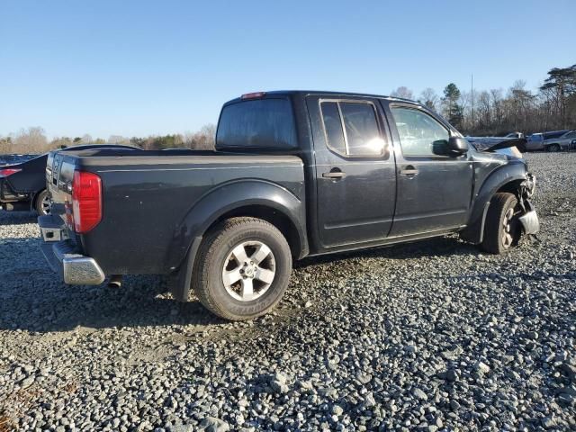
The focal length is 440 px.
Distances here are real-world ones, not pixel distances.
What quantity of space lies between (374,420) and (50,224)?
10.5 ft

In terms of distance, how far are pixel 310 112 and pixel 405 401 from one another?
8.80 ft

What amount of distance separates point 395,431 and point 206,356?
4.76 ft

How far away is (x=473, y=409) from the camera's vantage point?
2461 millimetres

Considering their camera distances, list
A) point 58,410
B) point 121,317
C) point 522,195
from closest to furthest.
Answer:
point 58,410 → point 121,317 → point 522,195

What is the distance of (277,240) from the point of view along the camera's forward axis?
386 cm

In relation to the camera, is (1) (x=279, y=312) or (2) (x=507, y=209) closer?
(1) (x=279, y=312)

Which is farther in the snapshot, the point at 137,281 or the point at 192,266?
the point at 137,281

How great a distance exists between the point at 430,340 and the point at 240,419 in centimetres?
158

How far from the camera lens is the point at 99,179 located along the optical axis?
10.5ft

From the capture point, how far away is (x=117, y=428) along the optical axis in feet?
7.86

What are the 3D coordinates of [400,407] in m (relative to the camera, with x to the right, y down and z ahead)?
(0.63, 1.08, 2.52)

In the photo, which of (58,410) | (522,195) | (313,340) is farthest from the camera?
(522,195)

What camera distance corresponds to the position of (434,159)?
4.95 metres

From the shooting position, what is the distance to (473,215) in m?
5.39

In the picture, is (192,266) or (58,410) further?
(192,266)

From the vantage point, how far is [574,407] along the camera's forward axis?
246 cm

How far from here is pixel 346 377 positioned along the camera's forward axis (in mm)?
2850

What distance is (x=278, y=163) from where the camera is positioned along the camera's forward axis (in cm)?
388

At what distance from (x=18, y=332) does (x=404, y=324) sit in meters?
3.19

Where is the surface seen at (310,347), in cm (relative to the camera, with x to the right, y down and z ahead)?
(17, 97, 327)

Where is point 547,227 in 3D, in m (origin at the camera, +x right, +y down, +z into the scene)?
(4.15, 0.18, 7.11)

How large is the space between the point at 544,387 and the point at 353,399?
116cm
